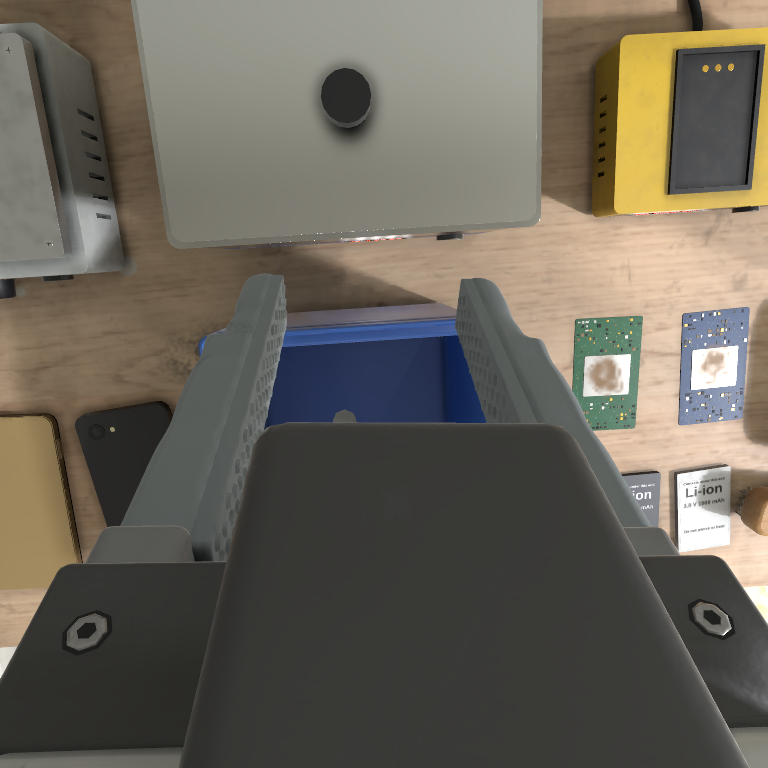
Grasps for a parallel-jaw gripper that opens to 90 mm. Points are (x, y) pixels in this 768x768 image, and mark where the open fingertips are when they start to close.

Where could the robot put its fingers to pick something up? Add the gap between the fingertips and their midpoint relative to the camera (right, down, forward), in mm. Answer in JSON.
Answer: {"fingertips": [[299, 110], [394, 102]], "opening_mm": 44, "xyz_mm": [-17, -128, 246]}

